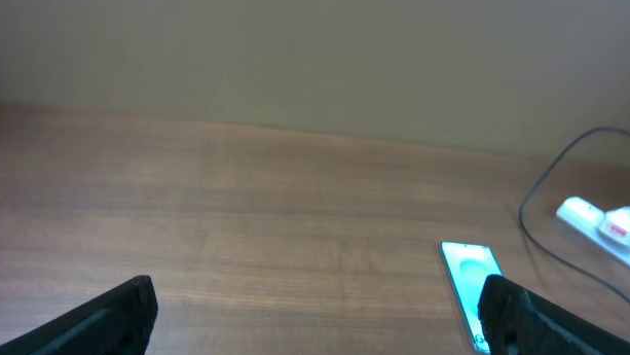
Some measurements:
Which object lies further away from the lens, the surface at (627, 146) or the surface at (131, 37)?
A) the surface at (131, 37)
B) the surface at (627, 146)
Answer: B) the surface at (627, 146)
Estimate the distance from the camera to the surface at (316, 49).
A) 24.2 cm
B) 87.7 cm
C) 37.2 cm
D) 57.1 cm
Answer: D) 57.1 cm
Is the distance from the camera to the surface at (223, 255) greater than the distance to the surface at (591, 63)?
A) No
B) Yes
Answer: A) No
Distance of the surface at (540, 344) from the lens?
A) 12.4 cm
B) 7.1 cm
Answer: B) 7.1 cm
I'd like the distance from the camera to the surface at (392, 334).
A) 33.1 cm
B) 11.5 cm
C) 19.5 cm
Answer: A) 33.1 cm
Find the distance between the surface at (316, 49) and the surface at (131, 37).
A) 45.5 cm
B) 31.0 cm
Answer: B) 31.0 cm
